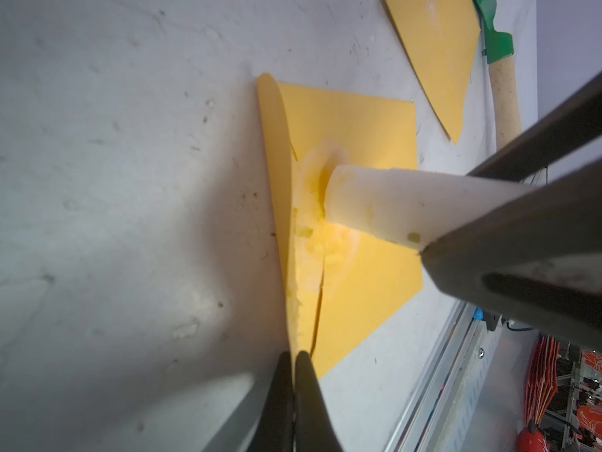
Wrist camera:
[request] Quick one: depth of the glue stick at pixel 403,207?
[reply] roughly 0.081 meters
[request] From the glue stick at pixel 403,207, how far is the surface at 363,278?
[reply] roughly 0.054 meters
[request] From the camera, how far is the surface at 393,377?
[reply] roughly 0.158 meters
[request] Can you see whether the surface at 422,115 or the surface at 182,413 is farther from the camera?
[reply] the surface at 422,115
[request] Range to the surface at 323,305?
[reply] roughly 0.108 meters
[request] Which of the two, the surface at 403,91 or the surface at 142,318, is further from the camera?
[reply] the surface at 403,91
